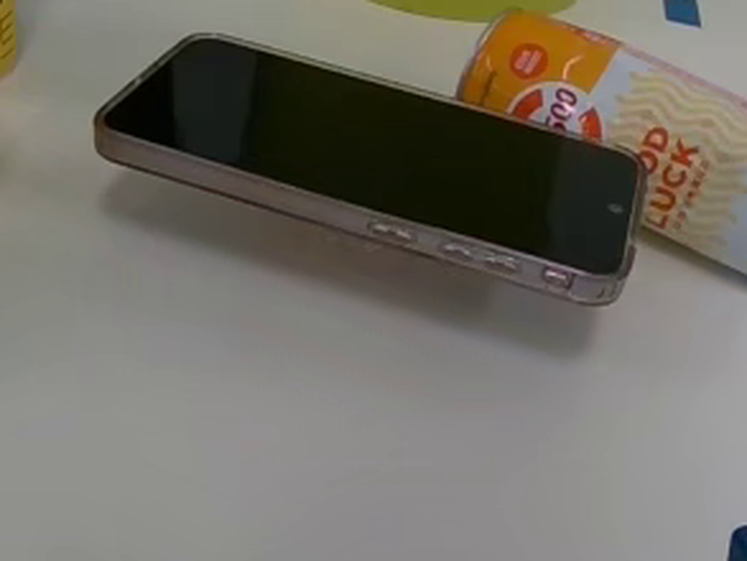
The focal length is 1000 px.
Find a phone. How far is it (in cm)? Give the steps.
Position in the image: (564, 215)
Endpoints: (125, 89), (632, 235)
Size in the image = √((632 - 125)² + (235 - 89)²) = 528 px
Physical size ≈ 16.1 cm
Depth = focal length × physical size / size in the image = 1000 × 16.1 / 528 = 30.5 cm
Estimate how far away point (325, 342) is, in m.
0.292
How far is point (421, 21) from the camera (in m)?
0.474
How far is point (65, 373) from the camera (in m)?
0.269
